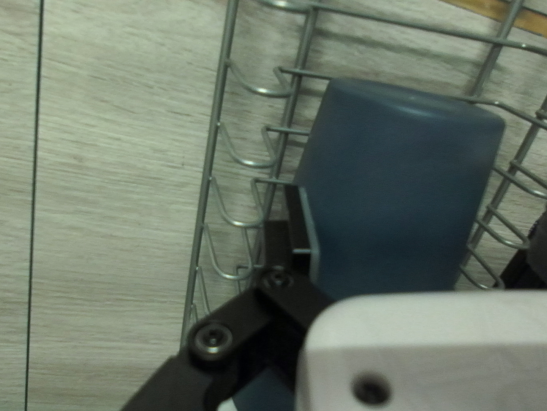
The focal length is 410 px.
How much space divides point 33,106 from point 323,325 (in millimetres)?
166

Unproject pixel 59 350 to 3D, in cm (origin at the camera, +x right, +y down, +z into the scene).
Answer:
(-13.4, 9.1, 25.1)

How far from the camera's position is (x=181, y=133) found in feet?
0.64

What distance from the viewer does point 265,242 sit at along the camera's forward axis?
0.13m

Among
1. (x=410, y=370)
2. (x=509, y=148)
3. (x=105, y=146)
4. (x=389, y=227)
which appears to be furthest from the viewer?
(x=509, y=148)

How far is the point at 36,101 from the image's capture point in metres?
0.17

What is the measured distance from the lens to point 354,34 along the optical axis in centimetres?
18.8

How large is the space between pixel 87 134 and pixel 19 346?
14.8 cm

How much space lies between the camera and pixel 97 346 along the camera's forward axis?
25.5 centimetres

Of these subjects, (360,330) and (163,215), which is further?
(163,215)

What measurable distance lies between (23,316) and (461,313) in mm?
242

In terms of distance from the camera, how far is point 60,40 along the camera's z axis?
0.544ft

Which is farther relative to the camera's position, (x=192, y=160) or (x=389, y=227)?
(x=192, y=160)

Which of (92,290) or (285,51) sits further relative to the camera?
(92,290)

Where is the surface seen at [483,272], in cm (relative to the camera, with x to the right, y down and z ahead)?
(14.2, 4.5, 28.4)

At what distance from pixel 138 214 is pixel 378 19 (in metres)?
0.15

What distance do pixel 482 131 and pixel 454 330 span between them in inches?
3.32

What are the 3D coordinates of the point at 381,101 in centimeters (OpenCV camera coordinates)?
(3.5, -3.3, 13.4)

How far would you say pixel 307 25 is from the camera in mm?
179

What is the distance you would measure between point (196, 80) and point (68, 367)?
0.20 meters

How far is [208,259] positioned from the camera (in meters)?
0.24

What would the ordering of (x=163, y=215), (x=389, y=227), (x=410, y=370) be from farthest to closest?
(x=163, y=215), (x=389, y=227), (x=410, y=370)

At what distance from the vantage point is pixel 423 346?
73mm
